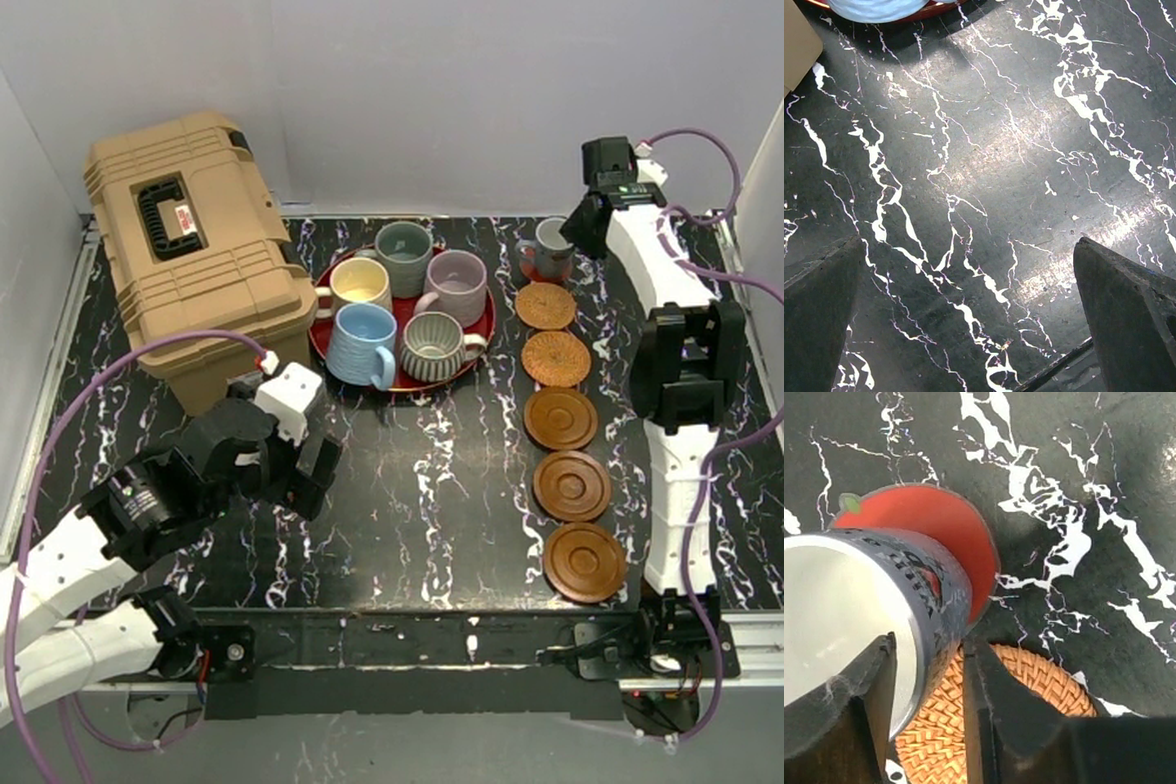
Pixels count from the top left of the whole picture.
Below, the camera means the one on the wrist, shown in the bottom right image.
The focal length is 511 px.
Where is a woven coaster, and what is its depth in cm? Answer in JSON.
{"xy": [938, 744], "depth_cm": 24.6}
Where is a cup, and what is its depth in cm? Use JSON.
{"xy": [806, 617], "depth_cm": 17.2}
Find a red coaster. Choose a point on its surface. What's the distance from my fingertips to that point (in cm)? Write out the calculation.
Where the fingertips would meet: at (925, 647), depth ≈ 14.9 cm
Red coaster: at (960, 524), depth ≈ 22.5 cm
Ahead = object depth − fingertip depth = 22.5 − 14.9 = 7.6 cm
Right of the fingertips ≈ 1.1 cm
Down from the fingertips ≈ -4.5 cm
Distance = √(ahead² + right² + down²) = √(7.6² + 1.1² + (-4.5)²) = 8.9 cm
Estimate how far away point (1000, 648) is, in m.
0.225
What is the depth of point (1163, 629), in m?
0.208
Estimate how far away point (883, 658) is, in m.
0.123
